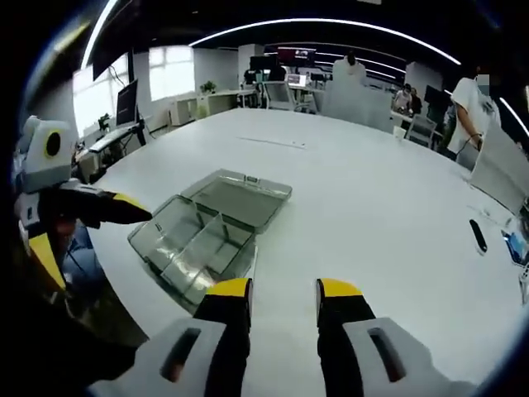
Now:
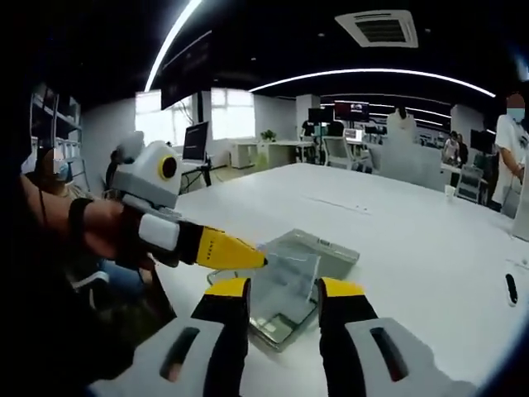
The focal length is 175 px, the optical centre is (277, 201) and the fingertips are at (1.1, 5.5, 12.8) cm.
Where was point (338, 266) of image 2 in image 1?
[267, 203]
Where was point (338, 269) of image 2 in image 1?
[267, 206]
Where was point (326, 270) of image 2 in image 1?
[253, 208]
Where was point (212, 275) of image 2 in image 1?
[133, 237]
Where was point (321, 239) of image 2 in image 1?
[247, 176]
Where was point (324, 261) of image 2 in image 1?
[251, 199]
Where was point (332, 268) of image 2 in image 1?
[260, 206]
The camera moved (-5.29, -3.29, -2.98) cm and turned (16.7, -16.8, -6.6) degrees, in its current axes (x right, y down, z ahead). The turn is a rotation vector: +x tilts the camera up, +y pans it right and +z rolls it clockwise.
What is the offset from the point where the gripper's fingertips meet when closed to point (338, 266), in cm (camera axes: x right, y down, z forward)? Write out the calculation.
Match in image 1: (267, 203)
Lens distortion: too large to triangulate
Depth ≈ 29.7 cm
Right of the camera ≈ 11.4 cm
Down from the camera ≈ 12.2 cm
Offset = (right, down, depth) - fingertips = (11.4, 12.2, 29.7) - (1.1, 5.5, 12.8) = (10.3, 6.7, 16.9) cm
Is that point where the fingertips would close? no
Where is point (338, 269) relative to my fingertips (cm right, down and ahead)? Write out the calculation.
Match in image 1: (267, 206)
Lens distortion: too large to triangulate
Depth ≈ 29.1 cm
Right of the camera ≈ 11.2 cm
Down from the camera ≈ 12.5 cm
Offset = (right, down, depth) - fingertips = (11.2, 12.5, 29.1) - (1.1, 5.5, 12.8) = (10.1, 7.0, 16.3) cm
Is that point where the fingertips would close? no
